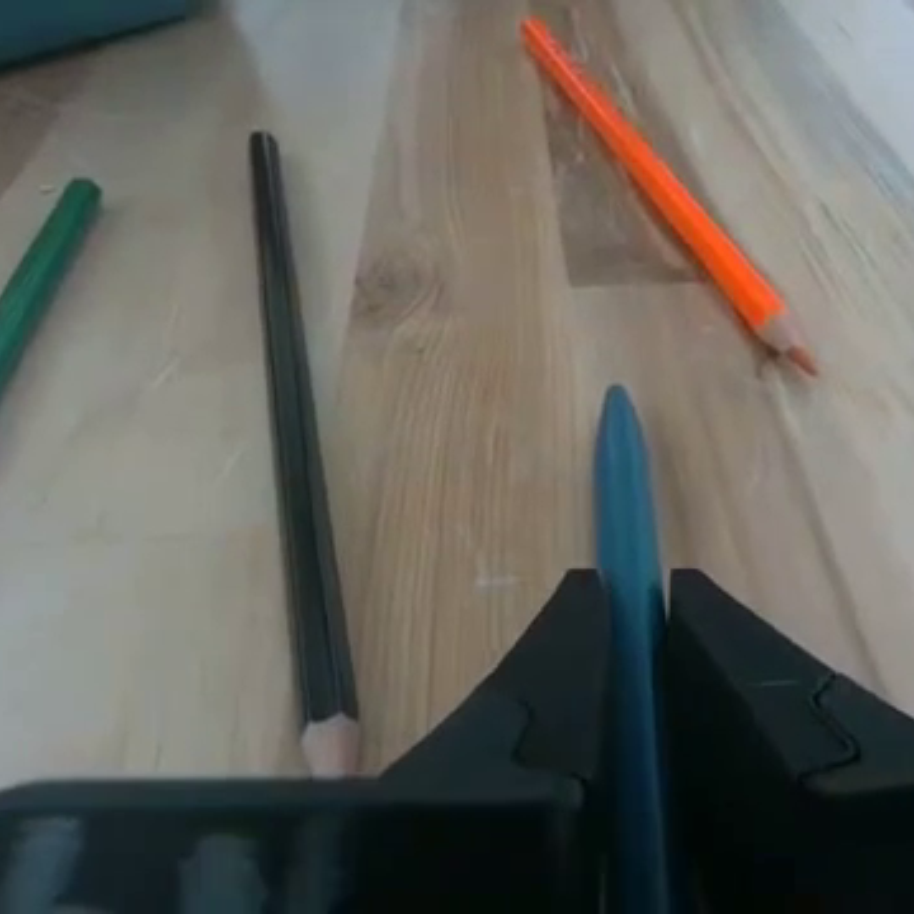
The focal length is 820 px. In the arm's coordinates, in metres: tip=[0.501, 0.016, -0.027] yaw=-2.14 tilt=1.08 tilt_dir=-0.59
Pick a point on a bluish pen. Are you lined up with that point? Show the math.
Bluish pen: pixel (623, 519)
Where the gripper would land if lowered vertically: (634, 598)
Gap right in the picture ≈ -0.001 m
Gap up in the picture ≈ 0.010 m
Picture right, in the arm's axes = (cos(yaw), sin(yaw)) = (cos(-2.14), sin(-2.14)) = (-0.539, -0.842)
Picture up, in the arm's axes = (-sin(yaw), cos(yaw)) = (0.842, -0.539)
Move = gap right × picture right + gap up × picture up = -0.001 × (-0.539, -0.842) + 0.010 × (0.842, -0.539) = (0.009, -0.005) m
New position = tip + move = (0.501, 0.016) + (0.009, -0.005) = (0.510, 0.011) m
Distance to move = √(0.009² + (-0.005)²) = 0.010 m
Lined up (within 0.02 m)? 0.010 < 0.02, so yes
